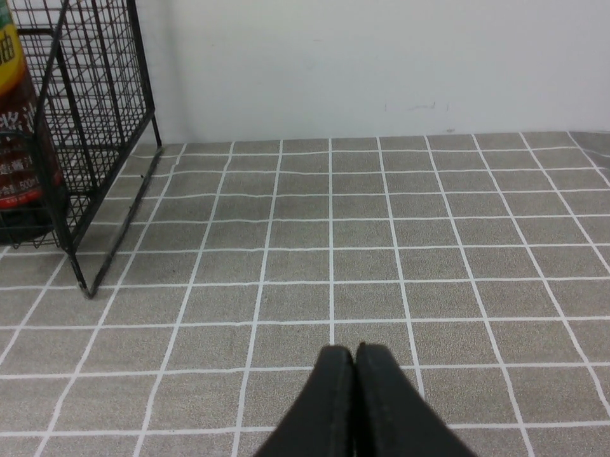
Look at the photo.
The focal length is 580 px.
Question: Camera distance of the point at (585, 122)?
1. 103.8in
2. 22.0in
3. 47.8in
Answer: 2.

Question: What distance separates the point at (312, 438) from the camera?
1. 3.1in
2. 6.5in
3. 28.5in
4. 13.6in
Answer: 1.

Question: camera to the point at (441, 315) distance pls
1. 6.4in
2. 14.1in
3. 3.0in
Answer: 2.

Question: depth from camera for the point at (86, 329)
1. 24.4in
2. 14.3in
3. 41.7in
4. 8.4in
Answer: 2.

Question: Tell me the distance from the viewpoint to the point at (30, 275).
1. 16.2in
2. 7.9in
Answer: 1.

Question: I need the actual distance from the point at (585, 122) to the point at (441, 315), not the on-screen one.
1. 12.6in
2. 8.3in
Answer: 1.

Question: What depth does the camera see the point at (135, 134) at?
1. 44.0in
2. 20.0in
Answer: 2.

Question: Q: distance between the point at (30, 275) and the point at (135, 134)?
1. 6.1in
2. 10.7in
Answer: 1.

